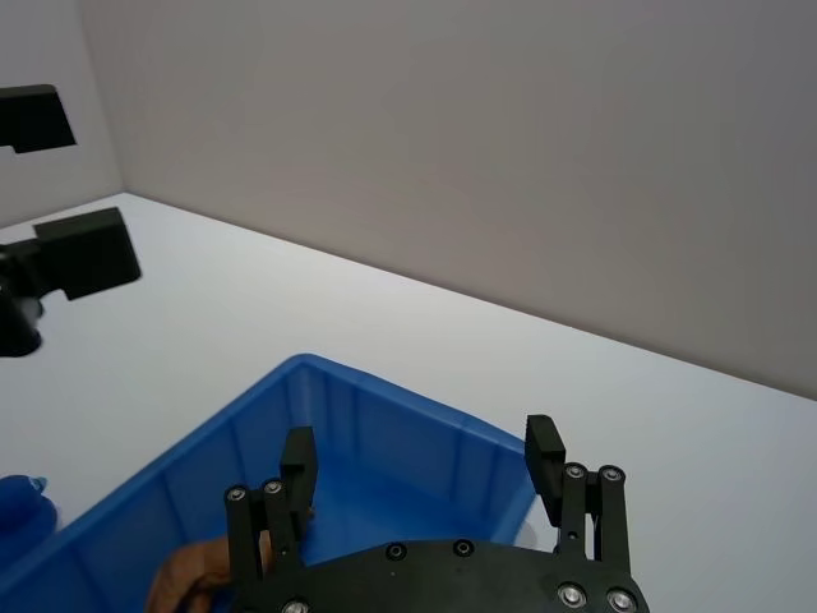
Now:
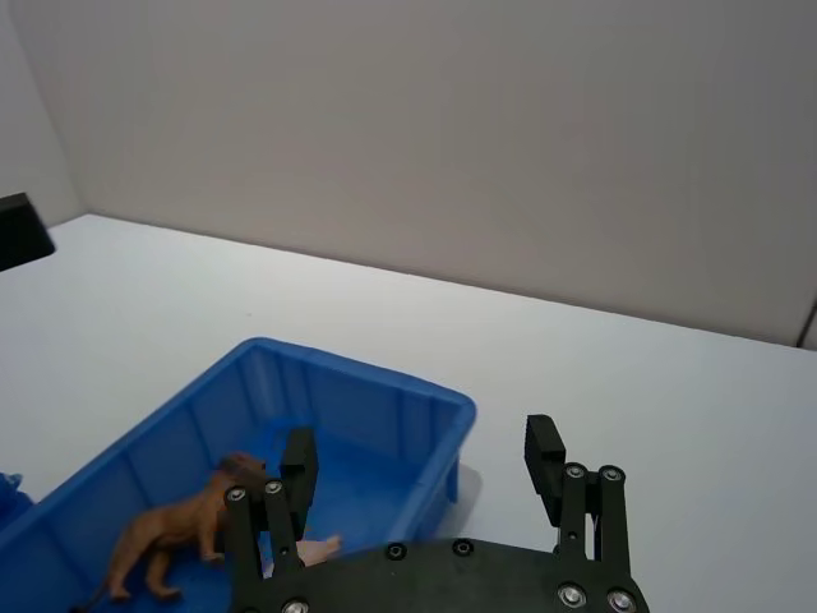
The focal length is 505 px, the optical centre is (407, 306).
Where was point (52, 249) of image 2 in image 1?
[138, 274]
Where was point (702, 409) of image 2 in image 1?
[778, 478]
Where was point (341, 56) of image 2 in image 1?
[410, 59]
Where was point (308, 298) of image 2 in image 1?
[349, 307]
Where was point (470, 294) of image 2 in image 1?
[520, 320]
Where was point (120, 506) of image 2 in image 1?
[152, 533]
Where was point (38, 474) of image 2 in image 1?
[62, 475]
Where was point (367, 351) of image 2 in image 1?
[411, 373]
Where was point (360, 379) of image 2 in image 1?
[418, 415]
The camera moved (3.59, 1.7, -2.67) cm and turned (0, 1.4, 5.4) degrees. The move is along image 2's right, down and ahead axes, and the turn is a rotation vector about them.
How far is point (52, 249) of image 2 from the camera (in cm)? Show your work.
Same point in image 1: (138, 274)
Lens distortion: small
With the camera's turn undone = (138, 274) rotated by (0, -1.4, -5.4) degrees = (120, 300)
Shift in x = 120 - 52 = 68 px
Pixels from centre = 120 - 407 = -287 px
Depth = (focal length × move right - pixels from centre × move ahead) / shift = (505 × 3.59 - (-287) × (-2.67)) / 68 = (1812.95 - 766.29) / 68 = 1046.66 / 68 = 15.4 cm
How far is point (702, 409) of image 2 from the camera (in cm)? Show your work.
Same point in image 1: (778, 478)
Lens distortion: small
With the camera's turn undone = (778, 478) rotated by (0, -1.4, -5.4) degrees = (774, 440)
Shift in x = 774 - 702 = 72 px
Pixels from centre = 774 - 407 = 367 px
Depth = (focal length × move right - pixels from centre × move ahead) / shift = (505 × 3.59 - 367 × (-2.67)) / 72 = (1812.95 - (-979.89)) / 72 = 2792.84 / 72 = 38.8 cm
